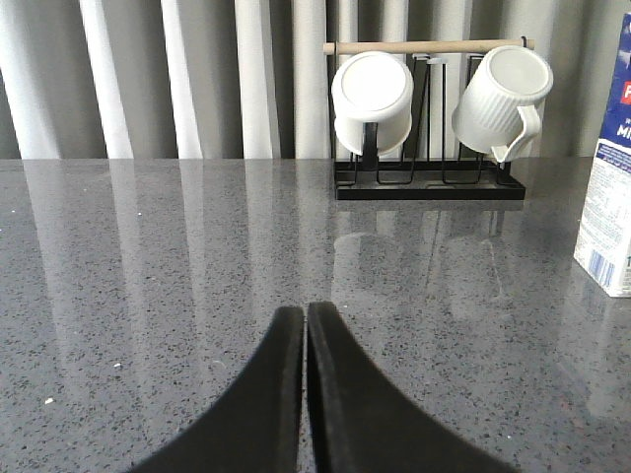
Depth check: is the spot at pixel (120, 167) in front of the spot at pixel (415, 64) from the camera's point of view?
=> No
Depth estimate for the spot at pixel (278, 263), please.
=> 17.0 inches
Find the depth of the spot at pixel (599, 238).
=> 15.3 inches
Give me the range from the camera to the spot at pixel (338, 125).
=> 22.2 inches
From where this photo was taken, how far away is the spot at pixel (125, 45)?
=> 28.8 inches
